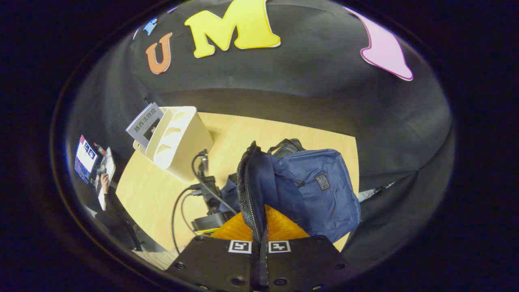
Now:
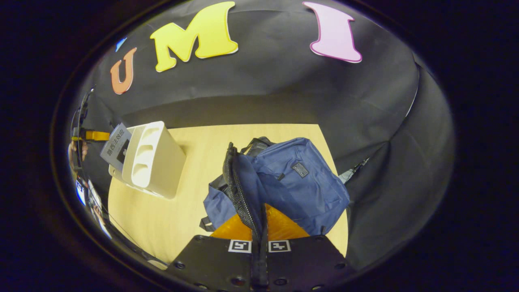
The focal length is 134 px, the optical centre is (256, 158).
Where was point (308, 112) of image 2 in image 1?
[347, 123]
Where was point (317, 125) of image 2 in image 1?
[353, 139]
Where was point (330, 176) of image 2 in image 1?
[350, 195]
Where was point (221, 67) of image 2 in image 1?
[263, 61]
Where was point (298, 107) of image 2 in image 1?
[337, 115]
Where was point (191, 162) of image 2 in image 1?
[217, 150]
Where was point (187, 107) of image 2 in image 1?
[224, 95]
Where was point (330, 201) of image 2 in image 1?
[339, 220]
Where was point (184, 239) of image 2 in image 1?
[189, 221]
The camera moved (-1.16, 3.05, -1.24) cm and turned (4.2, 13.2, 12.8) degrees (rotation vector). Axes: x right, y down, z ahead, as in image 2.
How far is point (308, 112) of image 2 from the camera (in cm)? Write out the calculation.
Same point in image 1: (347, 123)
Lens distortion: too large to triangulate
Depth by eye ≈ 46.6 cm
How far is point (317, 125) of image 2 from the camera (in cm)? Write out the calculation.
Same point in image 1: (353, 139)
Lens distortion: too large to triangulate
Depth by eye ≈ 54.1 cm
